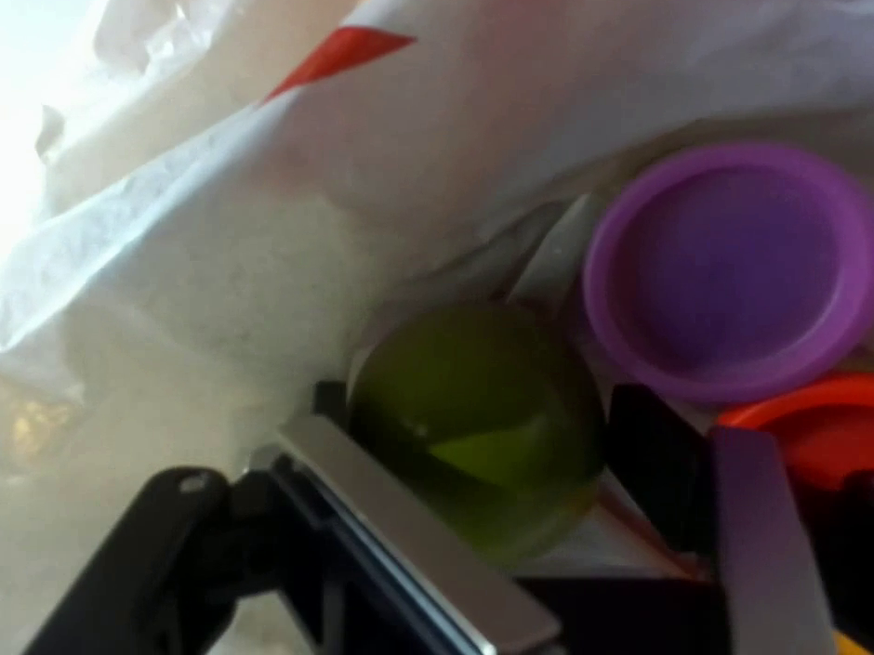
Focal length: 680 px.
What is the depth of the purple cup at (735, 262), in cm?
13.1
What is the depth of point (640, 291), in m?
0.142
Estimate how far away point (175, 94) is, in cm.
15.5
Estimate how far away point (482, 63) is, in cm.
12.4
